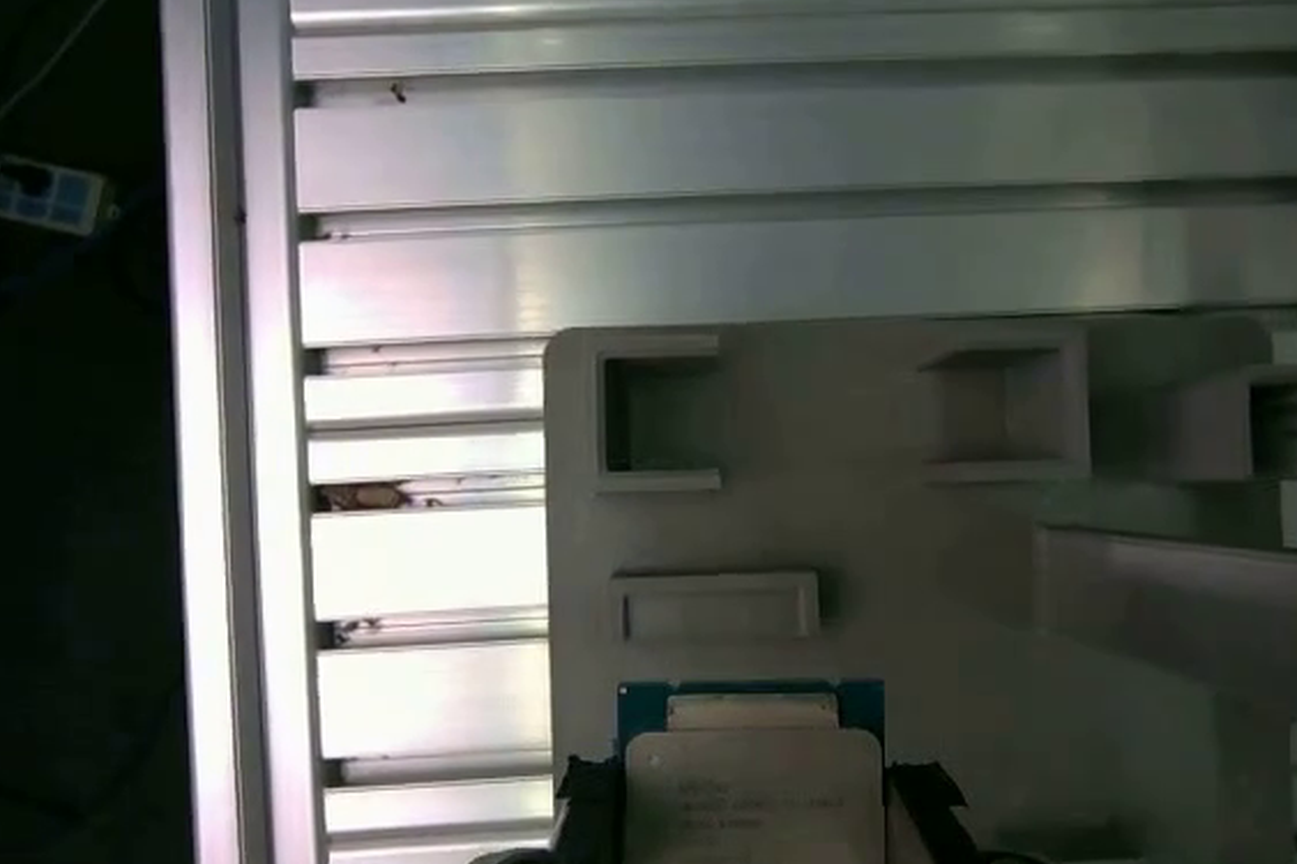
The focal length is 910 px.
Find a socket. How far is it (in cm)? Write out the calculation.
Location: (72, 196)
Edges: (39, 227), (52, 166)
Span in the image = √((52 - 39)² + (227 - 166)²) = 62 px
Real span ≈ 7.2 cm
Depth = focal length × real span / span in the image = 910 × 7.2 / 62 = 105.7 cm
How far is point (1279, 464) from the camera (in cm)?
24.9
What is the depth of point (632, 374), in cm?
25.8
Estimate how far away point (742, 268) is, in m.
0.270
